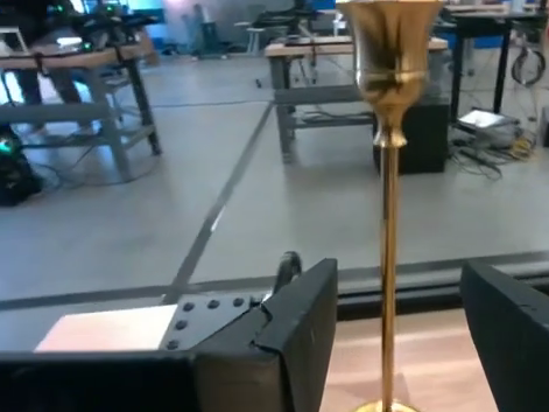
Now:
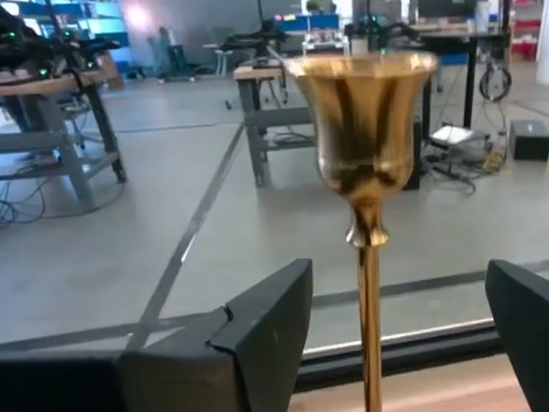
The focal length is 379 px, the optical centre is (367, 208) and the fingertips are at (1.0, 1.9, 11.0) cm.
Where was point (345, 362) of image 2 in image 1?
[367, 299]
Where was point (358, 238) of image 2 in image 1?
[383, 139]
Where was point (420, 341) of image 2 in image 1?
[440, 286]
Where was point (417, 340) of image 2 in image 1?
[438, 285]
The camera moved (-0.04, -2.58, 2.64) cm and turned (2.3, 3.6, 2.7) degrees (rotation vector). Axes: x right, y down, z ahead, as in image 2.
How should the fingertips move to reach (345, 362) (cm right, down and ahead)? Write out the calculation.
Match in image 1: (367, 299)
Lens distortion: small
Corrected for the turn = (367, 299) rotated by (-2.3, -3.6, -2.7) degrees = (348, 316)
Disparity in y = 316 - 362 = -46 px
Pixels from centre = 316 - 208 = 108 px
Depth = (focal length · move down - pixels from centre · move ahead) / disparity = (379 · (-2.58) - 108 · 2.64) / (-46) = (-977.82 - 285.12) / (-46) = -1262.94 / (-46) = 27.5 cm
Right of the camera = (x - centre x) · depth / focal length = (345 - 367) · 27.5 / 379 = -1.6 cm
Down from the camera = (y - centre y) · depth / focal length = (362 - 208) · 27.5 / 379 = 11.2 cm
Offset = (right, down, depth) - fingertips = (-1.6, 11.2, 27.5) - (1.0, 1.9, 11.0) = (-2.6, 9.3, 16.5) cm
Between the fingers? no
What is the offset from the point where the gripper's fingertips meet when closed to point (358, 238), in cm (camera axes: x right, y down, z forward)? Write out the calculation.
Match in image 1: (383, 139)
Lens distortion: small
Corrected for the turn = (383, 139) rotated by (-2.3, -3.6, -2.7) degrees = (356, 155)
Disparity in y = 155 - 238 = -83 px
Pixels from centre = 155 - 208 = -53 px
Depth = (focal length · move down - pixels from centre · move ahead) / disparity = (379 · (-2.58) - (-53) · 2.64) / (-83) = (-977.82 - (-139.92)) / (-83) = -837.9 / (-83) = 10.1 cm
Right of the camera = (x - centre x) · depth / focal length = (358 - 367) · 10.1 / 379 = -0.2 cm
Down from the camera = (y - centre y) · depth / focal length = (238 - 208) · 10.1 / 379 = 0.8 cm
Offset = (right, down, depth) - fingertips = (-0.2, 0.8, 10.1) - (1.0, 1.9, 11.0) = (-1.2, -1.1, -0.9) cm
Between the fingers? maybe
